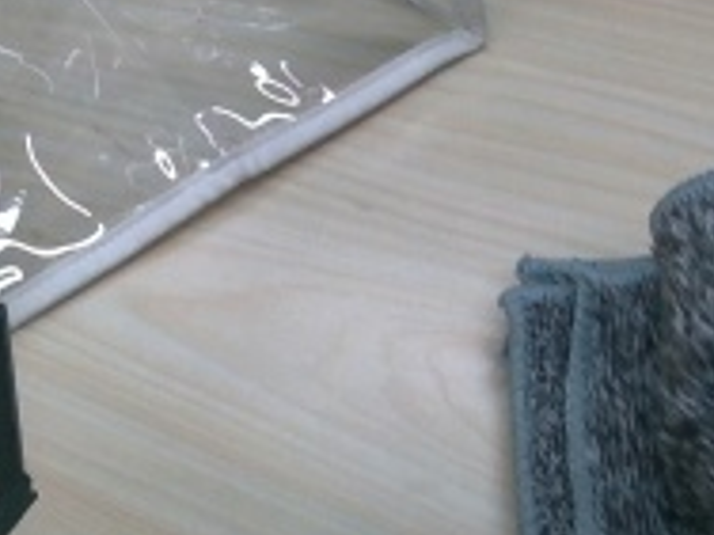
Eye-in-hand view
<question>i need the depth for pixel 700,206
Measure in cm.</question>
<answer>17.5</answer>
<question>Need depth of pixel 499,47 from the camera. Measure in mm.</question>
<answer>294</answer>
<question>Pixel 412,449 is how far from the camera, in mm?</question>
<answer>212</answer>
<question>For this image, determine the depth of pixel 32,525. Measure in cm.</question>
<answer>20.1</answer>
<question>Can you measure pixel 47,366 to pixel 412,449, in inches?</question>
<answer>4.1</answer>
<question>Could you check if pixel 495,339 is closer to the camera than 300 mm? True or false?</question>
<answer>true</answer>
